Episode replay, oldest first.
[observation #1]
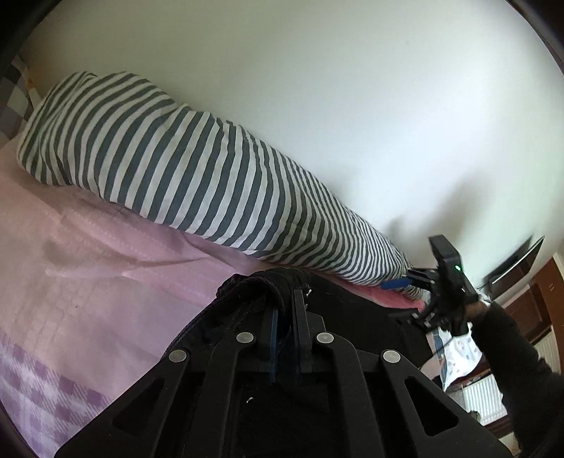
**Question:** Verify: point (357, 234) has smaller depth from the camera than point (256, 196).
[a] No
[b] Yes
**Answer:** [a] No

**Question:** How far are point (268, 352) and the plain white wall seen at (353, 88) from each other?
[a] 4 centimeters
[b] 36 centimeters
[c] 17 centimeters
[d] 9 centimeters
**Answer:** [b] 36 centimeters

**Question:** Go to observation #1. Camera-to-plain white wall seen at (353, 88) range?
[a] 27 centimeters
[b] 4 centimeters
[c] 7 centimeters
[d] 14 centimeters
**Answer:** [a] 27 centimeters

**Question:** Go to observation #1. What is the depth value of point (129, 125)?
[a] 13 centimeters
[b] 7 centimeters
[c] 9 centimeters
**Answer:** [a] 13 centimeters

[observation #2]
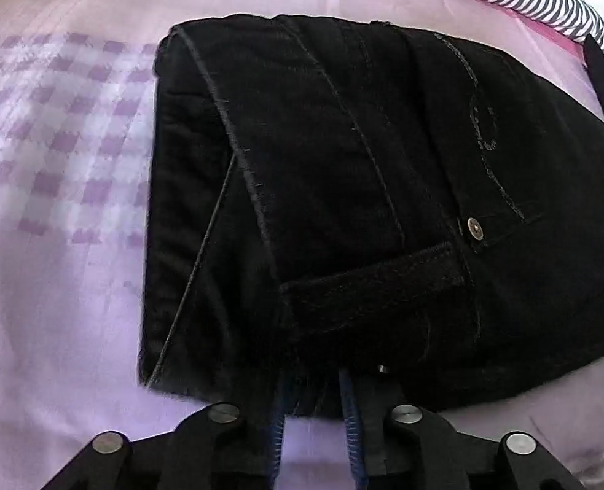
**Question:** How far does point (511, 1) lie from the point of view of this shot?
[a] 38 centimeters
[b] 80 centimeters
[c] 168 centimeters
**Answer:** [a] 38 centimeters

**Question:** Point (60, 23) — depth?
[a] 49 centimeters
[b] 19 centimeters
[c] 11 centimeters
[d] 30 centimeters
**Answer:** [b] 19 centimeters

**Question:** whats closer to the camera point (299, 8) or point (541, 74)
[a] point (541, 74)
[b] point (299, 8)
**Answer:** [b] point (299, 8)

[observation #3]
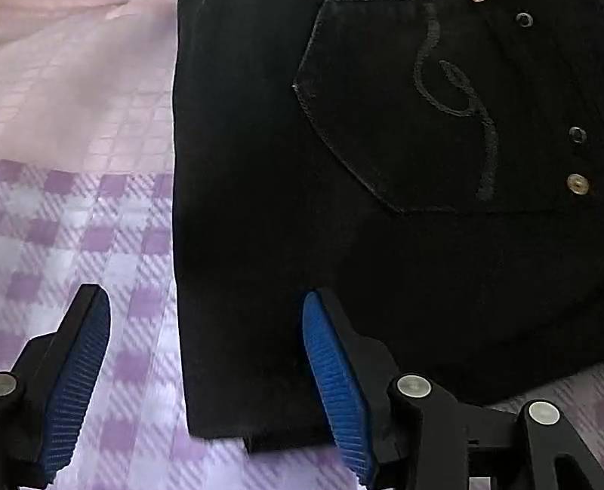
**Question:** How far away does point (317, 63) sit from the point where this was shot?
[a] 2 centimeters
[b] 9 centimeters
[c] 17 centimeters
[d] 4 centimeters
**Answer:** [c] 17 centimeters

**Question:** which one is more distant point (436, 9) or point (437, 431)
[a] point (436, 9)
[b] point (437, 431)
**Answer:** [a] point (436, 9)

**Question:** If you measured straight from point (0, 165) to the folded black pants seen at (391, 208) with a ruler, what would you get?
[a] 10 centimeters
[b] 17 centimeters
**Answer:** [b] 17 centimeters

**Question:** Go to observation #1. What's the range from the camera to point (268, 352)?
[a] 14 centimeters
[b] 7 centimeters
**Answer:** [b] 7 centimeters

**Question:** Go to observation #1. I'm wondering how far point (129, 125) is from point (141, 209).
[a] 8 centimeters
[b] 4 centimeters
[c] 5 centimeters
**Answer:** [a] 8 centimeters

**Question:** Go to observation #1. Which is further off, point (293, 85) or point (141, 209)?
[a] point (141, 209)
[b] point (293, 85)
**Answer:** [b] point (293, 85)

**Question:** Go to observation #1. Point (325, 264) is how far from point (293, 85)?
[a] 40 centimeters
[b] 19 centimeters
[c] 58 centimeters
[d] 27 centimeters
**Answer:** [d] 27 centimeters

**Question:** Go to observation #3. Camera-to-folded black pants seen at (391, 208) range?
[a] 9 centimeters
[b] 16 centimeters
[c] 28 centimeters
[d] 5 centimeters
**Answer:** [b] 16 centimeters

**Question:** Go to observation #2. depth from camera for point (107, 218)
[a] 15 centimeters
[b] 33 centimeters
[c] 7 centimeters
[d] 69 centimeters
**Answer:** [a] 15 centimeters

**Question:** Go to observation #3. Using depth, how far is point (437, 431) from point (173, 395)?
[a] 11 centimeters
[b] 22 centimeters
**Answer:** [a] 11 centimeters

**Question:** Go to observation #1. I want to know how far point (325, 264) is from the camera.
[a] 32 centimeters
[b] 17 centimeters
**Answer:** [a] 32 centimeters

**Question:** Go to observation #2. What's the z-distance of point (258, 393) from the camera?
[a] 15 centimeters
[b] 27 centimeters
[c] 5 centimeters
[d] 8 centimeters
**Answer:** [d] 8 centimeters

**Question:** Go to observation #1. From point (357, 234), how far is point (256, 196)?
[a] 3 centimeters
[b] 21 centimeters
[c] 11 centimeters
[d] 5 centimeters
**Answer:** [b] 21 centimeters

